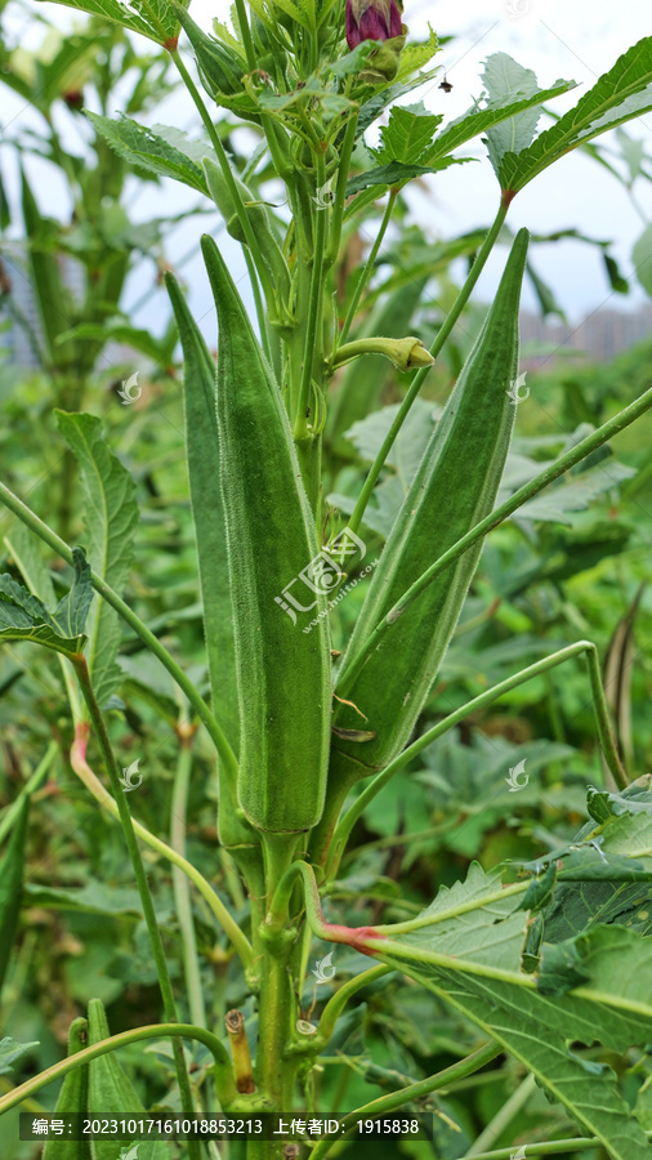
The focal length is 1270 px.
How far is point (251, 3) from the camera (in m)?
0.287
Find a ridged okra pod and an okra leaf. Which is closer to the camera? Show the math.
Ridged okra pod: pixel (264, 583), depth ~ 31.3 cm
Okra leaf: pixel (102, 538), depth ~ 38.6 cm
Compare the depths: 31.3 < 38.6
Closer to the camera: ridged okra pod
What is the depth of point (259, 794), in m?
0.320
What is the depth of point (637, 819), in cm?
29.1
